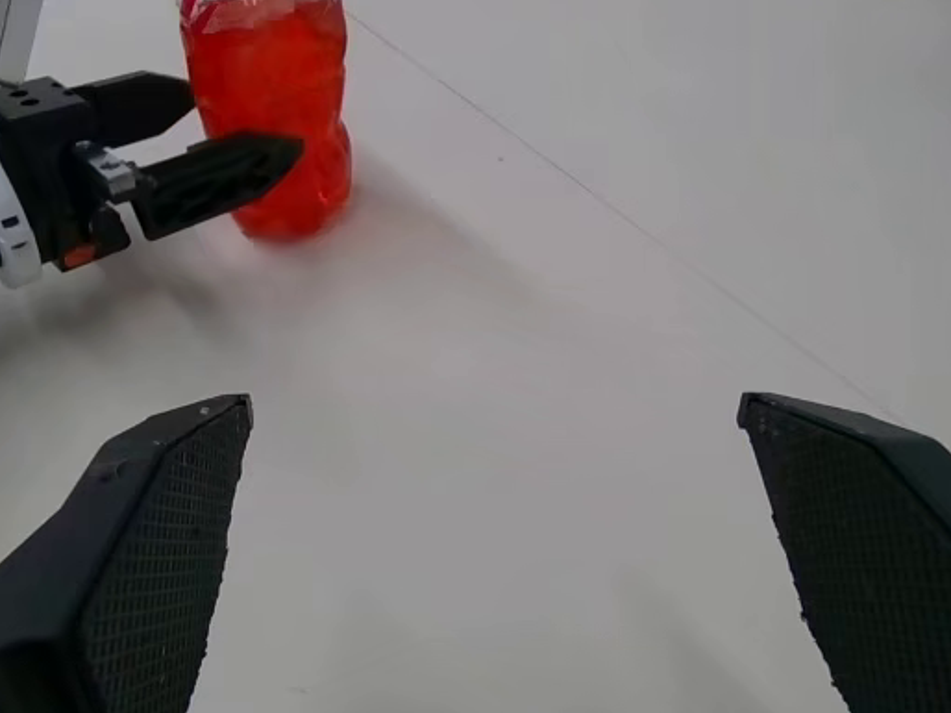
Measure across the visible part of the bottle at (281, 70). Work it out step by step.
Real size ≈ 6.3 cm
Edge pixels: (187, 74), (344, 69)
Apparent size = √((344 - 187)² + (74 - 69)²) = 157 px
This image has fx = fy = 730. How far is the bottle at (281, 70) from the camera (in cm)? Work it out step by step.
Depth = focal length · real size / apparent size = 730 · 6.3 / 157 = 29.3 cm
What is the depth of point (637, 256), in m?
0.340
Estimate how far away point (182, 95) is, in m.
0.328
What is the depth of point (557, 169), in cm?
38.9
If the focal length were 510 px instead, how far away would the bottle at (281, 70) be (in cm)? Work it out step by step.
Depth = focal length · real size / apparent size = 510 · 6.3 / 157 = 20.5 cm
